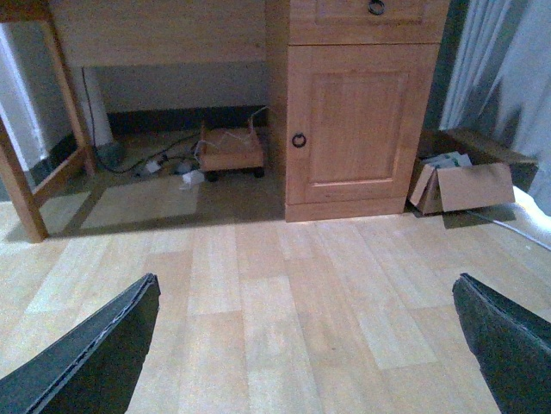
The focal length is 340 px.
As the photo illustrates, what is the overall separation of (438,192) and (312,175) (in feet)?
1.340

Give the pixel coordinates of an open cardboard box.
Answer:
(461,182)

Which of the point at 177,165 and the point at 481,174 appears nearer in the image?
the point at 481,174

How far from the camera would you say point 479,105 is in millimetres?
1295

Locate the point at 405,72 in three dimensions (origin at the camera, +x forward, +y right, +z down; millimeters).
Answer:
(942, 360, -382)

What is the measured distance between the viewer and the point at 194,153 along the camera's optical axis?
5.258 ft

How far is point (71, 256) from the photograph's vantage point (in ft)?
3.230

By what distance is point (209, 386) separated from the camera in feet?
2.115

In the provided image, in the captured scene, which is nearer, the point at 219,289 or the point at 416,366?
the point at 416,366

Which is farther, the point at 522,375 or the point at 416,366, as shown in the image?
the point at 416,366

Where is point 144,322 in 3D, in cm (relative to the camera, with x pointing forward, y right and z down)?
(8.9, -3.4, 2.9)

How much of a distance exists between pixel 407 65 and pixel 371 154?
0.264 m

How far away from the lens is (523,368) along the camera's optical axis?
0.248 feet

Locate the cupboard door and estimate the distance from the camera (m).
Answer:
(357,121), 0.995 m

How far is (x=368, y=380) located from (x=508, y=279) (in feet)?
1.647

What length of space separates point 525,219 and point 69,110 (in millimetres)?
1685

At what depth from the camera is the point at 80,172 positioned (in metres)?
1.469

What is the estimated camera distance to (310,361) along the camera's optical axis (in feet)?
2.251

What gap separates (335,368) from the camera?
2.206 feet
